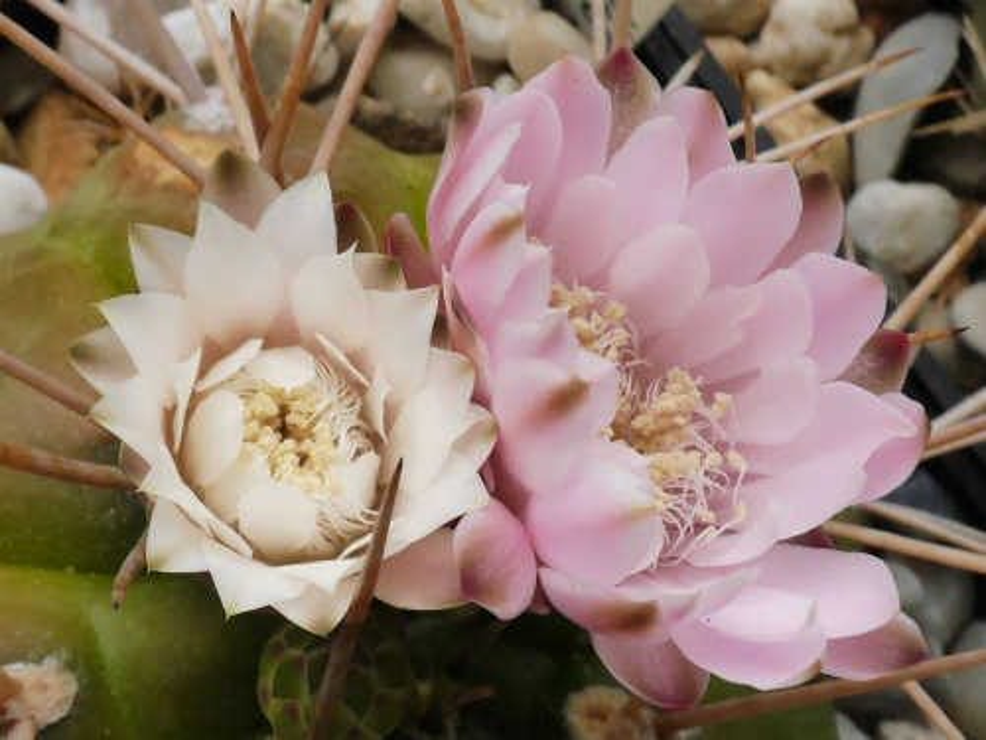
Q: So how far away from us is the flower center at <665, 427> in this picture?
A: approx. 151 mm
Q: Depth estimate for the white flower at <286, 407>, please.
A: approx. 137 mm
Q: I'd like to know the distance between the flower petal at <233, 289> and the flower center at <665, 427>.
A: approx. 39 mm
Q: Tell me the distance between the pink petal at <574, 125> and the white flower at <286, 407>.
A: approx. 32 mm
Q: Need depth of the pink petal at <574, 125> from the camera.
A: approx. 143 mm
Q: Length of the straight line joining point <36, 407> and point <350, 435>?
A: approx. 34 mm
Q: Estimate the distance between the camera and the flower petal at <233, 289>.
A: approx. 136 mm
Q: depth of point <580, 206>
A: approx. 144 mm
